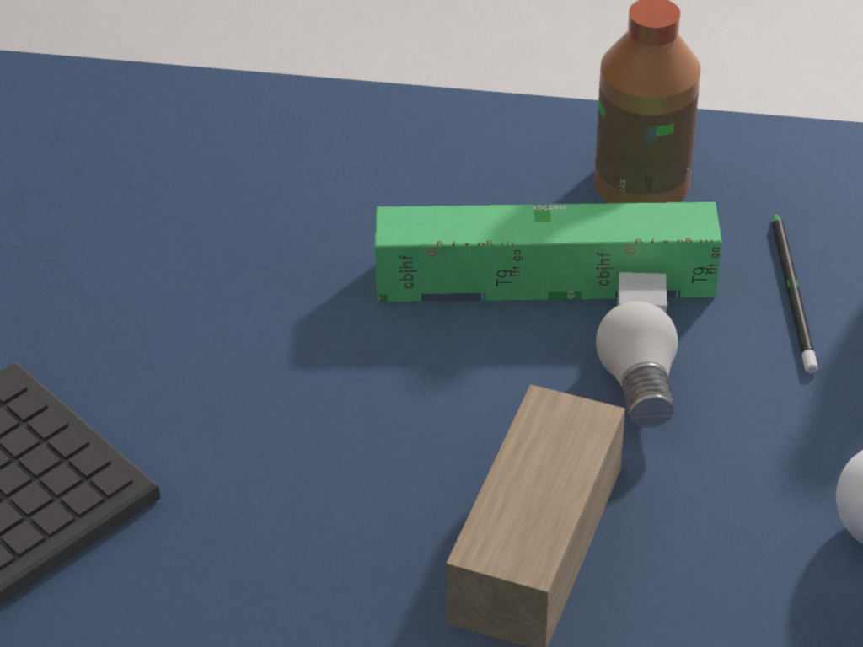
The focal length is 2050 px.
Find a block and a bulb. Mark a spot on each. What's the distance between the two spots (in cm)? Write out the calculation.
Block: at (535, 517), depth ≈ 101.7 cm
Bulb: at (640, 359), depth ≈ 111.2 cm
Gap across the image ≈ 9.9 cm
Depth gap = 111.2 − 101.7 = 9.5 cm
Straight-line distance = √(gap across the image² + depth gap²) = √(9.9² + 9.5²) = 13.7 cm
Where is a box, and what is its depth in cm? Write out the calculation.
Location: (543, 250)
Edges: (375, 254), (720, 249)
Apparent size = √((720 − 375)² + (254 − 249)²) = 345 px
Physical size ≈ 19.7 cm
Distance = focal length × physical size ÷ apparent size = 2050 × 19.7 ÷ 345 = 117.1 cm
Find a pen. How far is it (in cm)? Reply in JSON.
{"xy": [794, 296], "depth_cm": 118.8}
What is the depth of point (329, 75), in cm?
237.0
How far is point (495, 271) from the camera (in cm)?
118.2
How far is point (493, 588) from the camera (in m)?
0.997
